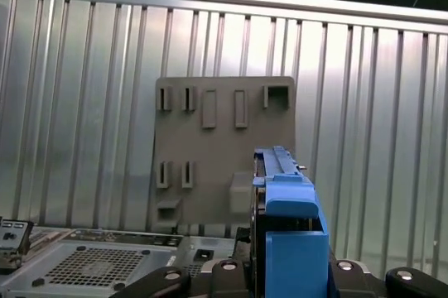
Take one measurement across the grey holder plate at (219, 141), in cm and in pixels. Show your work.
True span ≈ 21.8 cm
Edges: (221, 77), (221, 224)
Span in the image = 224 − 77 = 147 px
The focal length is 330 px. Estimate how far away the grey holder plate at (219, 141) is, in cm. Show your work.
Distance from the camera = focal length × true span ÷ span in the image = 330 × 21.8 ÷ 147 = 48.9 cm
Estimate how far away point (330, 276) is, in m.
0.105
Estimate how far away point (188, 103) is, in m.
0.475
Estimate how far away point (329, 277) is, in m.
0.107
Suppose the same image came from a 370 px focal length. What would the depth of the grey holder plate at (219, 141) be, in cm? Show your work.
Distance from the camera = focal length × true span ÷ span in the image = 370 × 21.8 ÷ 147 = 54.9 cm
